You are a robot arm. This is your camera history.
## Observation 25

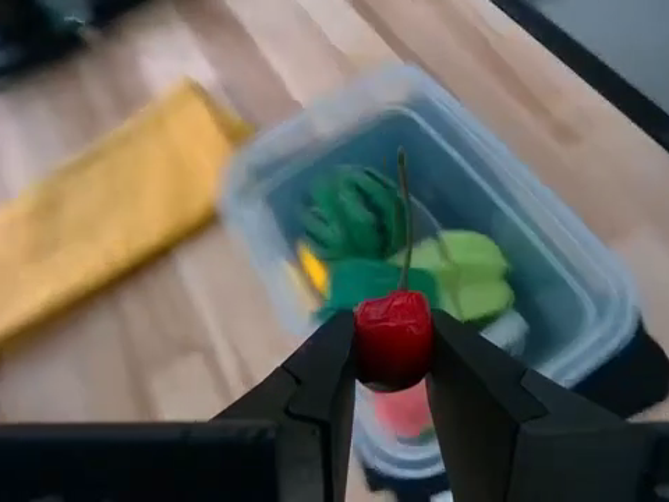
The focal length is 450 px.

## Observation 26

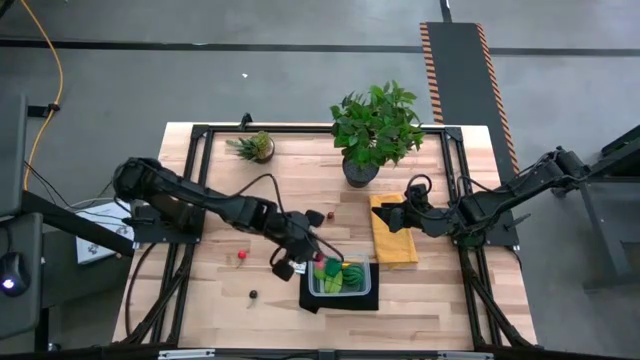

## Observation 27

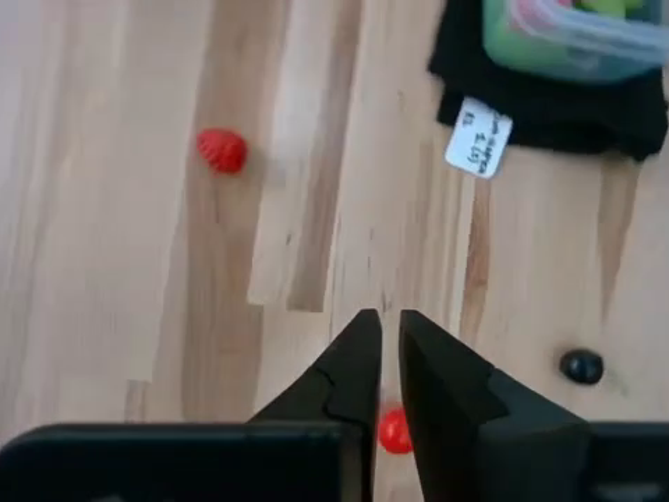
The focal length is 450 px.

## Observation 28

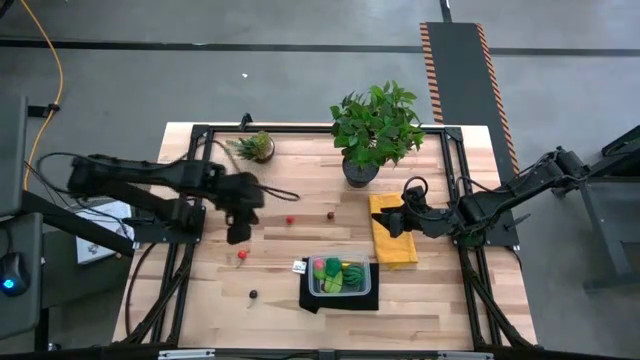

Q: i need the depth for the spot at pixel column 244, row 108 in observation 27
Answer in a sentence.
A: The spot at pixel column 244, row 108 in observation 27 sits about 268 millimeters away.
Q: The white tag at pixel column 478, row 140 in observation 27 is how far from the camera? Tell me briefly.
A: 287 millimeters from the camera.
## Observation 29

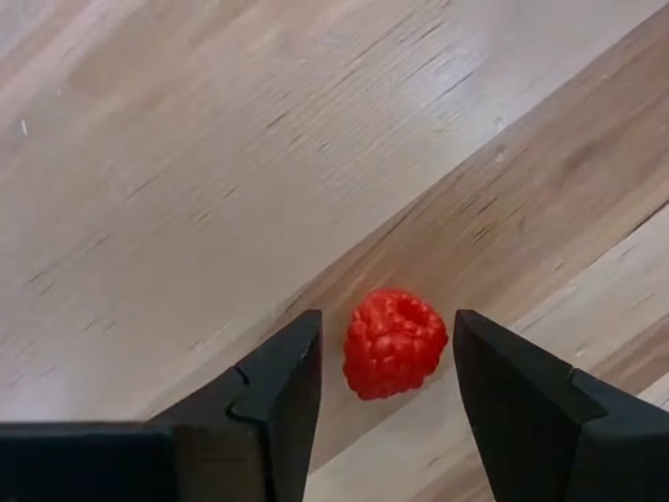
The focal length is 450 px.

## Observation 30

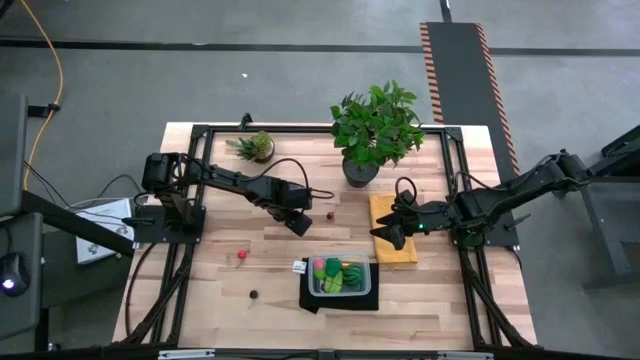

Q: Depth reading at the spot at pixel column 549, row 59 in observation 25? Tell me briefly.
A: 333 millimeters.
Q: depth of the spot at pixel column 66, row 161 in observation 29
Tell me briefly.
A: Approximately 108 millimeters.
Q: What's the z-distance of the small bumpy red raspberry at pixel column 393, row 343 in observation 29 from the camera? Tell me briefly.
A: 103 millimeters.
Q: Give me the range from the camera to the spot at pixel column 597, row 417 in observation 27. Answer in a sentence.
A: Its depth is about 301 millimeters.
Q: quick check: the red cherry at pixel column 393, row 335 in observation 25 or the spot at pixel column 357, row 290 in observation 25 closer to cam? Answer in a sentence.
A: Pretty sure it's the red cherry at pixel column 393, row 335 in observation 25.
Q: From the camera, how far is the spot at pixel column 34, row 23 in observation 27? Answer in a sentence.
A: It's about 250 millimeters away.
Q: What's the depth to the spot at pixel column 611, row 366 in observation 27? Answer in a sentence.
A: The camera is 306 millimeters from the spot at pixel column 611, row 366 in observation 27.
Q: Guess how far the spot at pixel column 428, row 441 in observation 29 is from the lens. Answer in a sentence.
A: I'd estimate 130 millimeters.
